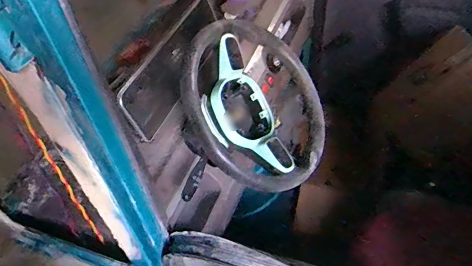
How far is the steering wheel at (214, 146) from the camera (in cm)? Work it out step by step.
Endpoints: (250, 21), (250, 187)
Physical size ≈ 33.4 cm
Apparent size = 187 − 21 = 166 px
Focal length ≈ 380 px
Distance = focal length × physical size / apparent size = 380 × 33.4 / 166 = 76.5 cm
